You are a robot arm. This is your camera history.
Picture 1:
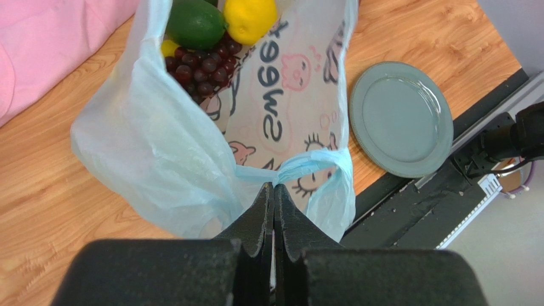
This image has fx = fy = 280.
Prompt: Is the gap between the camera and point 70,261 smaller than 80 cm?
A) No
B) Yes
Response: B) Yes

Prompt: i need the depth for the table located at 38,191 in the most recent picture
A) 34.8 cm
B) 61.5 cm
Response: A) 34.8 cm

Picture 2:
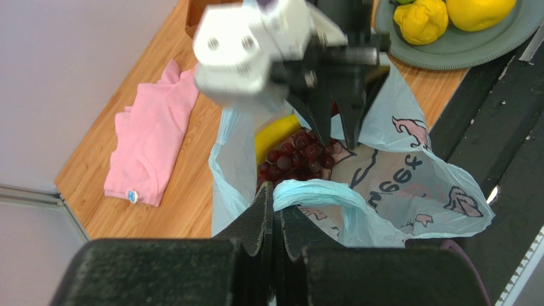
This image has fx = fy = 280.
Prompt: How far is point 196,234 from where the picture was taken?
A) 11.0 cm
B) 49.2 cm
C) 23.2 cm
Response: B) 49.2 cm

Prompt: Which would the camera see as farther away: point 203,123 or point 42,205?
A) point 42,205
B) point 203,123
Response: A) point 42,205

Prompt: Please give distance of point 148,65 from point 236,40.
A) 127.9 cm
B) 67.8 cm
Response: B) 67.8 cm

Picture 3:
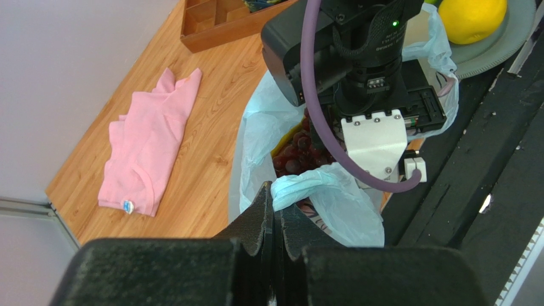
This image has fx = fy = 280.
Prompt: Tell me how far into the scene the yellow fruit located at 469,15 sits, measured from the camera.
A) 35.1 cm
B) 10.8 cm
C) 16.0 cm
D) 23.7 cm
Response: A) 35.1 cm

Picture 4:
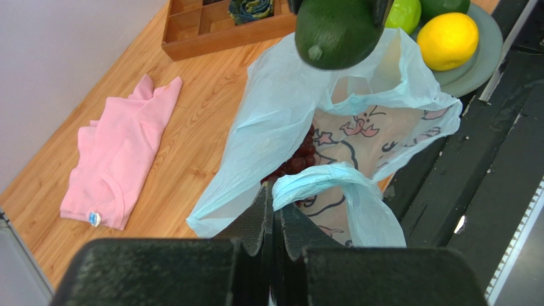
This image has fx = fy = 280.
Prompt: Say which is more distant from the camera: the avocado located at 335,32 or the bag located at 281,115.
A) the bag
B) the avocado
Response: A) the bag

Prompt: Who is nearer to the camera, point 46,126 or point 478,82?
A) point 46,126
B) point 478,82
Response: B) point 478,82

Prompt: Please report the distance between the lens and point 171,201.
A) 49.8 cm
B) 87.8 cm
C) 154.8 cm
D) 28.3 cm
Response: A) 49.8 cm

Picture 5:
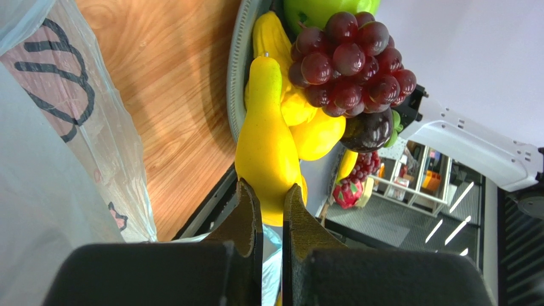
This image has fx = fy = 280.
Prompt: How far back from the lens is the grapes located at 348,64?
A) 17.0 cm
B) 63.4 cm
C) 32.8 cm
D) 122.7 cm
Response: A) 17.0 cm

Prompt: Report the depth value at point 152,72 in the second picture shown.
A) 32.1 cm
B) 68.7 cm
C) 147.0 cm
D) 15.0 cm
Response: B) 68.7 cm

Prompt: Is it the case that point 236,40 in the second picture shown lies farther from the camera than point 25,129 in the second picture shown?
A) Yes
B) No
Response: B) No

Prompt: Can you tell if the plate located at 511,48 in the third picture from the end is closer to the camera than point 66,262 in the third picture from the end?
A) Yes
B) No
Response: A) Yes

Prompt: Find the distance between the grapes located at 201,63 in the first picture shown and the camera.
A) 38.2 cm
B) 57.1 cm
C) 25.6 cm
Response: A) 38.2 cm

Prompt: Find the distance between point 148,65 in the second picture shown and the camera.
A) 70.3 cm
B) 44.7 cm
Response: A) 70.3 cm

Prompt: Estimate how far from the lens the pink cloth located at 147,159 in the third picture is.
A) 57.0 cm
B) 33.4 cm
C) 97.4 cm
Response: A) 57.0 cm

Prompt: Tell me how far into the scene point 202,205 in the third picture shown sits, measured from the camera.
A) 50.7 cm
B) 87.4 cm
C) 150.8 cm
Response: A) 50.7 cm

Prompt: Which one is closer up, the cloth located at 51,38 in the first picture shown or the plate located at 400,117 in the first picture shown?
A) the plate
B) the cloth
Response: B) the cloth

